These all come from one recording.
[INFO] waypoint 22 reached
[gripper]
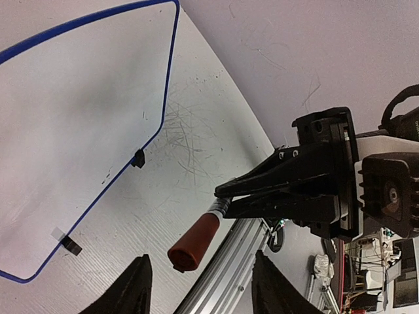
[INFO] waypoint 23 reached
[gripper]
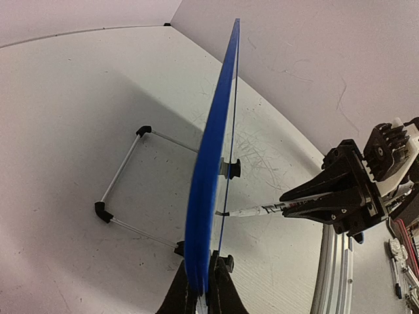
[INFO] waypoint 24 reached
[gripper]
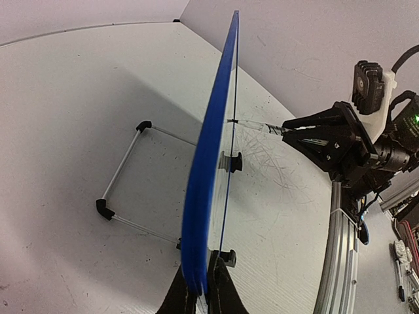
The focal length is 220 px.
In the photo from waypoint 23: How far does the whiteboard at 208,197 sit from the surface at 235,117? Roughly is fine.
around 47cm
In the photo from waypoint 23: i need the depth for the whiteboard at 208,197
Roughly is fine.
around 5cm
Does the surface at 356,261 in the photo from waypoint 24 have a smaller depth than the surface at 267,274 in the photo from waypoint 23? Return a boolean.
false
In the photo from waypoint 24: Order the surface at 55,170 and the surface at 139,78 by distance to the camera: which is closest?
the surface at 55,170
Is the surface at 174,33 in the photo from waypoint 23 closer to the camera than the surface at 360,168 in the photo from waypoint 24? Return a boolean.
false
